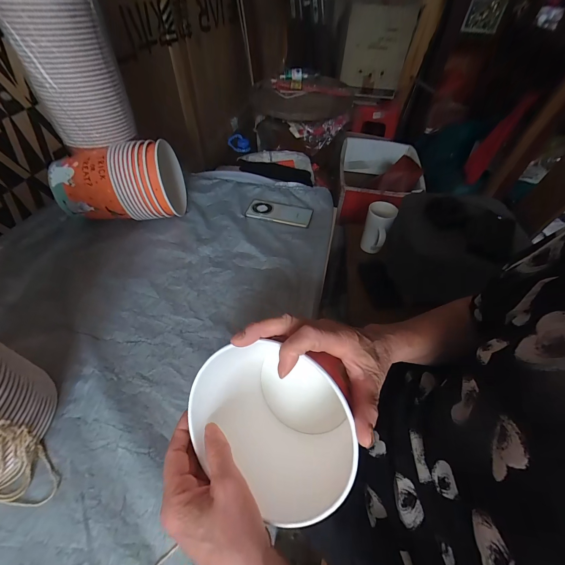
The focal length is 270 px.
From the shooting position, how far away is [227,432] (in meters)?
0.292

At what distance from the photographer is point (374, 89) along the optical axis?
2138 mm

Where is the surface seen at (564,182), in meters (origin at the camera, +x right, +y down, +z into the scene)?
(0.612, -0.217, 0.586)

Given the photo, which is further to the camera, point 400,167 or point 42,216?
point 400,167

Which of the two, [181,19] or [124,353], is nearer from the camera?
[124,353]

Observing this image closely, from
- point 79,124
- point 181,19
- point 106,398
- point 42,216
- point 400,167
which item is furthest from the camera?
point 400,167

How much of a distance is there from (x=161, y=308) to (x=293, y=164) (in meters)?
0.894

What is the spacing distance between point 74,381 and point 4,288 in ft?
0.866

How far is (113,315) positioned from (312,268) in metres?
0.378

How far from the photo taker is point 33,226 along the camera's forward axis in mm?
604

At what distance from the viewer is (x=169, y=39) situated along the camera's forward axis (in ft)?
2.763

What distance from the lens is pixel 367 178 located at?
1.626m

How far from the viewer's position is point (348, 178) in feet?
5.283

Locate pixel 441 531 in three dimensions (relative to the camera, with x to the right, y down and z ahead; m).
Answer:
(0.160, 0.251, 0.273)

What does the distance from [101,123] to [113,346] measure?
484mm

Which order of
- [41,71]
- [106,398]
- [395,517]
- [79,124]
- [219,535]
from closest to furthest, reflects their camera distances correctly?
[219,535] → [395,517] → [106,398] → [41,71] → [79,124]

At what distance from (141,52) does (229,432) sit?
102.8cm

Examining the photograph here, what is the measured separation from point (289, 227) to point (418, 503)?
1.744 feet

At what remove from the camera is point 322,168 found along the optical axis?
149.6 centimetres

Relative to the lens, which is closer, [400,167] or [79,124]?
[79,124]

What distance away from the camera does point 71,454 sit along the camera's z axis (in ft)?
1.112

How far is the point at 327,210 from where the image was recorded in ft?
2.318

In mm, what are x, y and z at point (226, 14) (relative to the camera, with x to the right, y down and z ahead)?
(-197, -934, 942)
